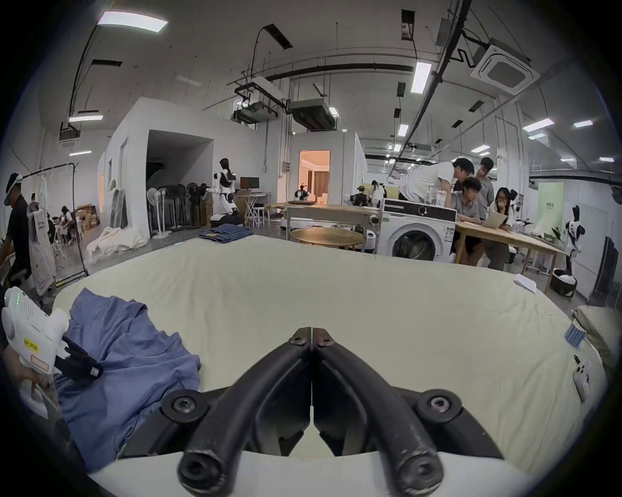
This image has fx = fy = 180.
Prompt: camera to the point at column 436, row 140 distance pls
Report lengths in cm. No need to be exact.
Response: 656

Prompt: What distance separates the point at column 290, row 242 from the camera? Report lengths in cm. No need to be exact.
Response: 101

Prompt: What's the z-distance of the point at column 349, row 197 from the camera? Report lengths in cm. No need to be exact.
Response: 269

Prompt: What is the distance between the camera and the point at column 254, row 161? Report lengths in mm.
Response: 5571

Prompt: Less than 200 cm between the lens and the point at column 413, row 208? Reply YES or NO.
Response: YES

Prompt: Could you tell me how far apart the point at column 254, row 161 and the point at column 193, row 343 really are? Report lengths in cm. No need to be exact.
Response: 635

